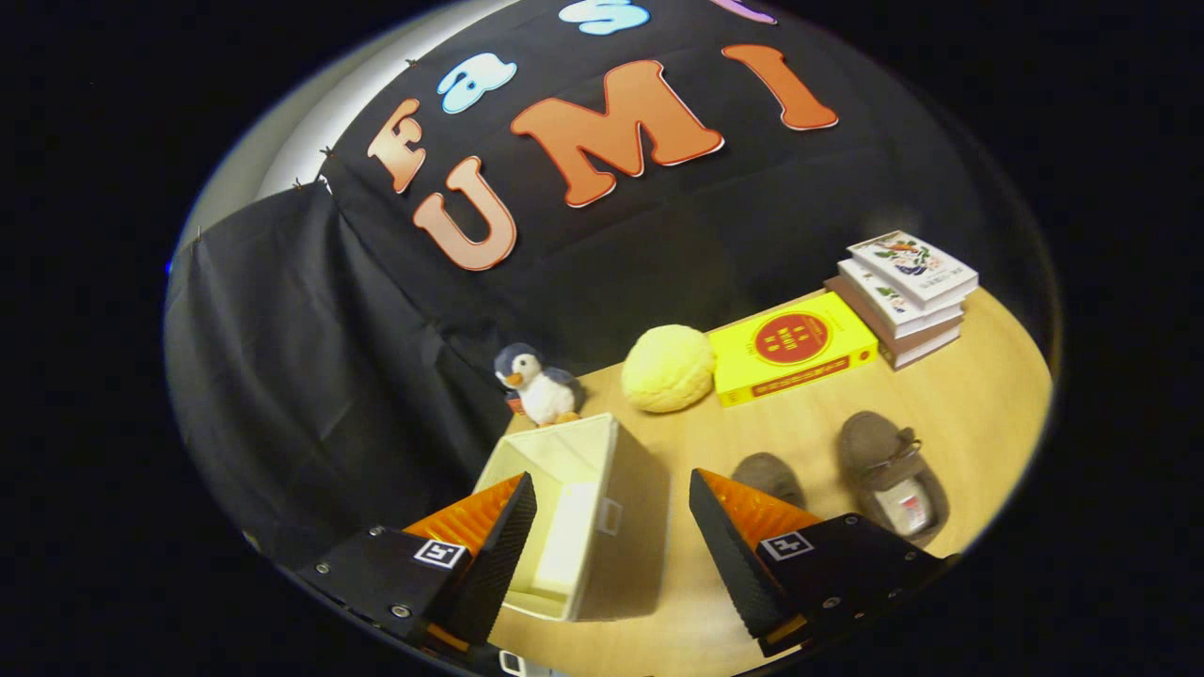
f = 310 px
Which half of the photo would a careless crop have to discard to lose the yellow book, left or right? Format: JSON
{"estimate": "right"}
Sliding the yellow book straight sideways in the image until it meets the toy penguin, which direction would it travel: left or right? Format: JSON
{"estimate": "left"}
